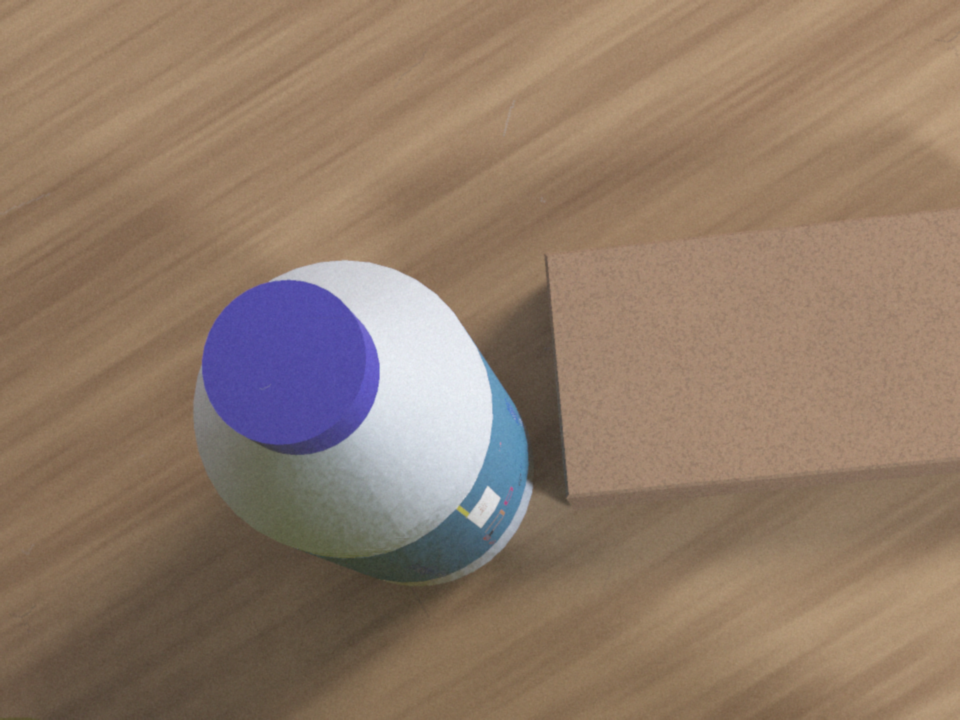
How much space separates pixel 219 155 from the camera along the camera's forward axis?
45.9cm

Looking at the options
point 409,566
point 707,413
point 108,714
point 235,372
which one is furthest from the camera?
point 108,714

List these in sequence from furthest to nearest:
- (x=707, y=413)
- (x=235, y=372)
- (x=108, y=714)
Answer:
(x=108, y=714) → (x=707, y=413) → (x=235, y=372)

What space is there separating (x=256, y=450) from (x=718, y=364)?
0.444 feet

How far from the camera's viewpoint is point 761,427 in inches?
15.70

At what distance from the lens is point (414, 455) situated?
32.0cm

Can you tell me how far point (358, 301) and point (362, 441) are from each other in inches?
1.13

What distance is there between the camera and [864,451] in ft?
1.294

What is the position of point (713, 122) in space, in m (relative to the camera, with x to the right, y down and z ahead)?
(0.062, -0.063, 0.441)

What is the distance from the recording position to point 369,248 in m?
0.447

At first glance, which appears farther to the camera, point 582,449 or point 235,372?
point 582,449

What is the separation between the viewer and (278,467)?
12.37 inches

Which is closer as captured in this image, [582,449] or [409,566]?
[409,566]

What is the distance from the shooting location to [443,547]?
0.369 metres

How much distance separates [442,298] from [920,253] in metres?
0.124

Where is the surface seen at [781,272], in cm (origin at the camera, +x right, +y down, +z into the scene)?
(7.4, -2.1, 40.6)

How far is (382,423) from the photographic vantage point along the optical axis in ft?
1.023

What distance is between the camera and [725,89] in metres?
0.443

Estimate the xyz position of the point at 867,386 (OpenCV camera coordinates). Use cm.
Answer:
(9.3, 0.6, 39.7)

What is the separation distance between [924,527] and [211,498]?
7.24 inches

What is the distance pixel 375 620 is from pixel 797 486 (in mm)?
113

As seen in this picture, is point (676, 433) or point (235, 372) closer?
point (235, 372)

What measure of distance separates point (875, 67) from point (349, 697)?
214 mm
